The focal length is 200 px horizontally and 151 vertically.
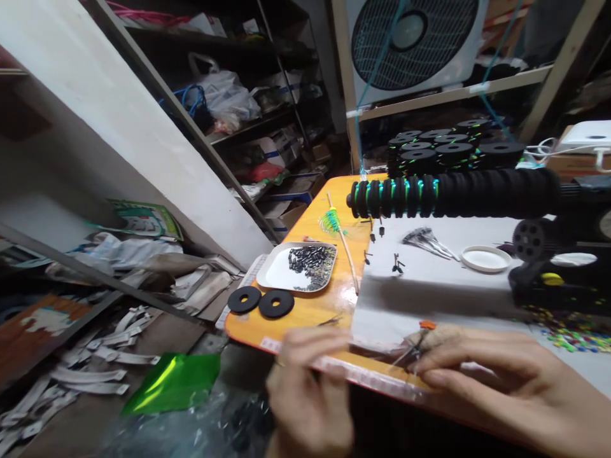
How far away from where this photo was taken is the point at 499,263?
0.933ft

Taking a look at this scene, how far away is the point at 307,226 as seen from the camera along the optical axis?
0.499 metres

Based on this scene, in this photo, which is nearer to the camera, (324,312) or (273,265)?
(324,312)

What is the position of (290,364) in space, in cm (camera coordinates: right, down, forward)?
(-1.1, 13.0, 14.9)

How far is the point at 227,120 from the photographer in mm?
851

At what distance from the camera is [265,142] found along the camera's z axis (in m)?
1.256

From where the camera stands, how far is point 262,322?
309mm

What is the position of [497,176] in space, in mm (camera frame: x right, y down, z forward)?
(292, -107, 310)

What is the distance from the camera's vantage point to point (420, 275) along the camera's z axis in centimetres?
29.7

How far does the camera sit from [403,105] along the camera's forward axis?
22.08 inches

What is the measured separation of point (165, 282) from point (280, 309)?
0.772m

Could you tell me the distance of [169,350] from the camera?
0.729 m

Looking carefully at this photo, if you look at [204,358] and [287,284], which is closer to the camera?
[287,284]

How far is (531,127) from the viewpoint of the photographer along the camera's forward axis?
511 mm

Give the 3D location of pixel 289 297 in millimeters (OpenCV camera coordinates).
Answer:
(-26, 145, 325)

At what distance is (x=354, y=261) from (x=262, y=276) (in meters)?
0.177

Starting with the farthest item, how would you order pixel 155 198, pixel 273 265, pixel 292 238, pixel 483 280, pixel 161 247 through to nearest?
pixel 161 247
pixel 155 198
pixel 292 238
pixel 273 265
pixel 483 280

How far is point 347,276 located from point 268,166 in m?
1.120

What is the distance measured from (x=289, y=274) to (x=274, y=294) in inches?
2.20

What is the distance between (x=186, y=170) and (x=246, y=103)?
57.3cm

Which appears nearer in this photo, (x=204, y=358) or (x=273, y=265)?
(x=273, y=265)

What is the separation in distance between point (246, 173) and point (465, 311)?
1.248m

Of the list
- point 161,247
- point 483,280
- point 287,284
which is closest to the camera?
point 483,280
